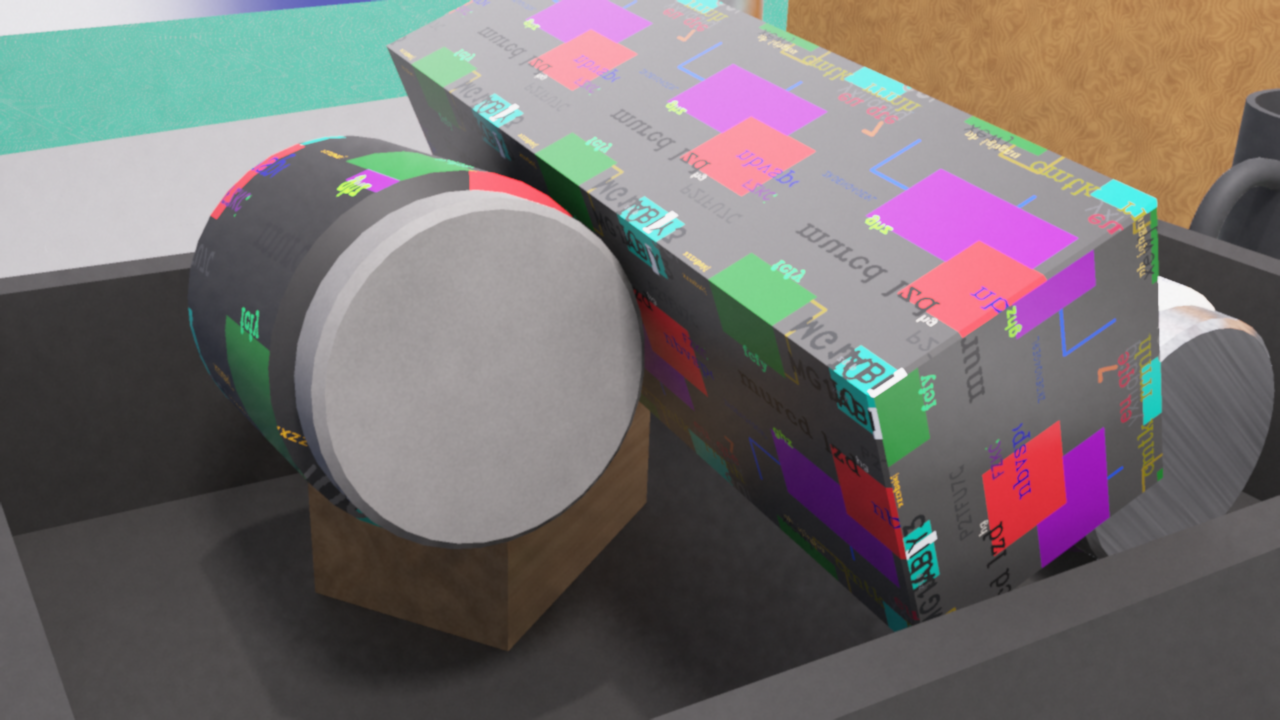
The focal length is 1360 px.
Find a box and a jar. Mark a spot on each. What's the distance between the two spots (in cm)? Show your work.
Box: at (832, 281), depth ~ 24.4 cm
Jar: at (418, 337), depth ~ 26.5 cm
Offset in the image plane ~ 7.8 cm
Depth offset = 26.5 - 24.4 = 2.1 cm
Distance = sqrt(offset in the image plane**2 + depth offset**2) = sqrt(7.8**2 + 2.1**2) = 8.1 cm
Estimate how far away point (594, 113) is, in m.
0.31
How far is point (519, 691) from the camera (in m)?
0.33
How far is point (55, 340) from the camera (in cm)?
37.3
